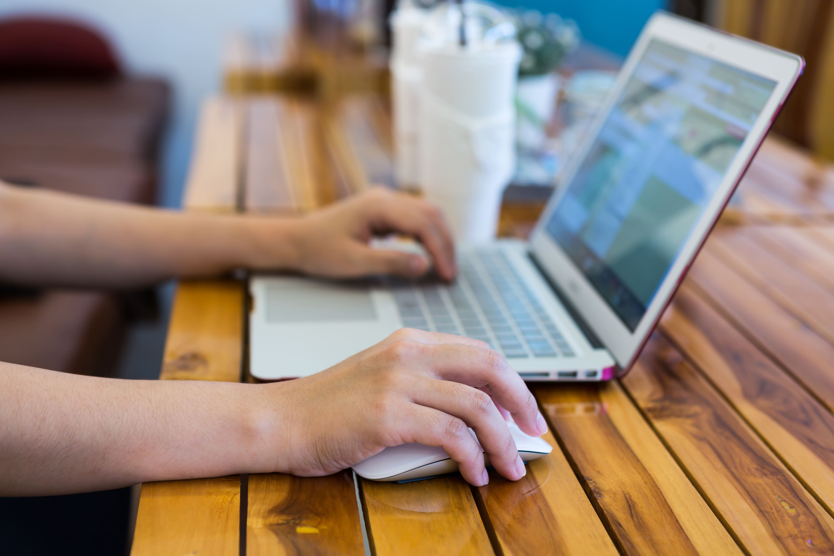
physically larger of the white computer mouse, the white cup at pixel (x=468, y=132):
white cup
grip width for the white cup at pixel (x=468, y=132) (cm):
7.5
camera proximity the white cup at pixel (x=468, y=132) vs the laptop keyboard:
laptop keyboard
